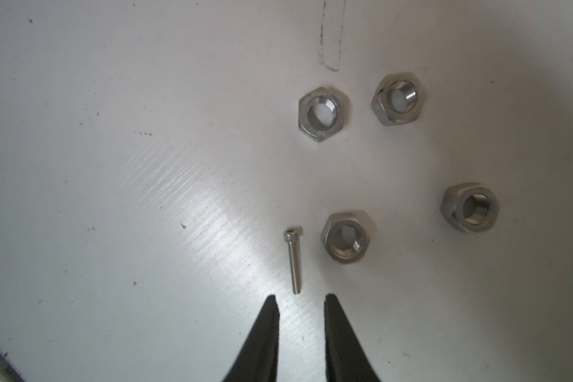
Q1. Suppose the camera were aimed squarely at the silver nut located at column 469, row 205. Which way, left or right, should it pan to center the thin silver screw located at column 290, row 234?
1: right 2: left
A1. 2

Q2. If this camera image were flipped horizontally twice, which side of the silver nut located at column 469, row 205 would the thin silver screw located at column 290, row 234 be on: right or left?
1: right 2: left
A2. 2

